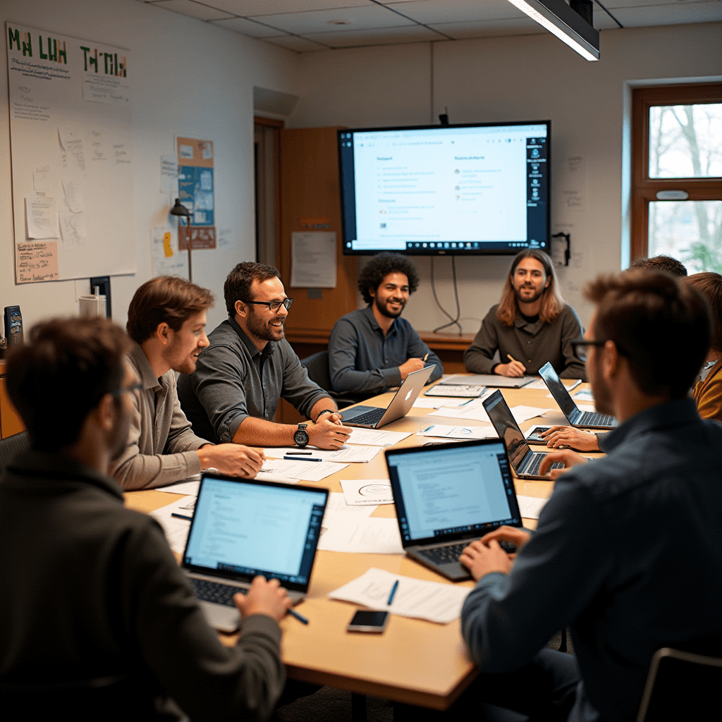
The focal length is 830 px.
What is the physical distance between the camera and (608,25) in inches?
191

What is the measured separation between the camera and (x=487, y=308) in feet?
18.2

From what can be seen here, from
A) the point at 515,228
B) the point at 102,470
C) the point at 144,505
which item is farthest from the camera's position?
the point at 515,228

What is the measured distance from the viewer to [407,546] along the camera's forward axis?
71.4 inches

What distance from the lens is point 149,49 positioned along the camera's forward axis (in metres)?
4.37

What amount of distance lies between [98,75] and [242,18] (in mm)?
1057

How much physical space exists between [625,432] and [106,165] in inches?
135

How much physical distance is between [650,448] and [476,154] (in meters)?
4.16

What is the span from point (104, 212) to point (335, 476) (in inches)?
91.2

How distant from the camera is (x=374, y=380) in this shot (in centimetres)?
389

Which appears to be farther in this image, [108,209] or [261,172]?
[261,172]

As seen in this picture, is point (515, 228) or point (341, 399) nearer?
point (341, 399)

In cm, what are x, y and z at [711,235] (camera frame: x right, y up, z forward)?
(219, 79, 521)

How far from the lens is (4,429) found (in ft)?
10.7

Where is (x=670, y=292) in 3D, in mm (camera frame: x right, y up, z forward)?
(473, 105, 1274)

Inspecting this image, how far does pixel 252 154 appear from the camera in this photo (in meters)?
5.31

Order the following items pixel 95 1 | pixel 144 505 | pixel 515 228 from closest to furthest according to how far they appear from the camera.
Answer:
pixel 144 505 < pixel 95 1 < pixel 515 228

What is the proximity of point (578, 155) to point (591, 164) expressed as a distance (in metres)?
0.10

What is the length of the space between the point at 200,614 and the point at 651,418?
74cm

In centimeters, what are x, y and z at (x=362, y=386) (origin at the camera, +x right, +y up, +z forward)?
(1, -12, 388)

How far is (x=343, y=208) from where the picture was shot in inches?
215

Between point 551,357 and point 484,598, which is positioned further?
point 551,357

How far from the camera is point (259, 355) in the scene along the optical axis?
125 inches
